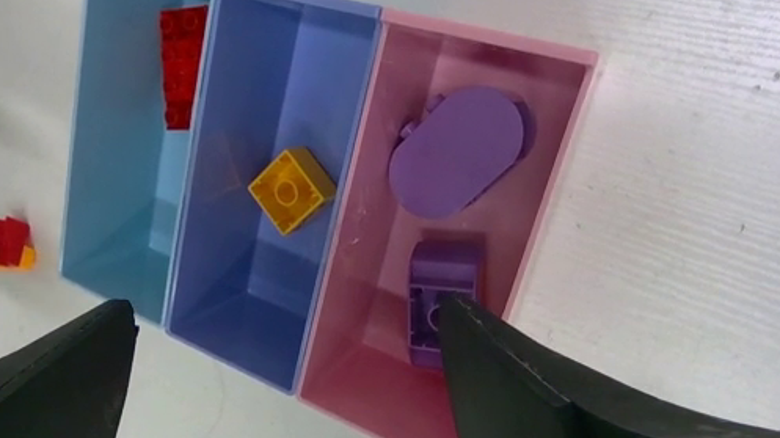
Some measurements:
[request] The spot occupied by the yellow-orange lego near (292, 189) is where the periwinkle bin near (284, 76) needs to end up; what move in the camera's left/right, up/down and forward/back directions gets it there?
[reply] 0.2 inches right, 2.3 inches down and 0.3 inches back.
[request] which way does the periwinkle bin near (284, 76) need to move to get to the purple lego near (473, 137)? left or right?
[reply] Right.
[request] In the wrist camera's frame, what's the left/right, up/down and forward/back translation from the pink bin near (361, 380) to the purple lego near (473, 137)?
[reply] 1.6 inches right, 4.3 inches up and 1.7 inches back.
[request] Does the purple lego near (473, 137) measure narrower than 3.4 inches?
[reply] Yes.
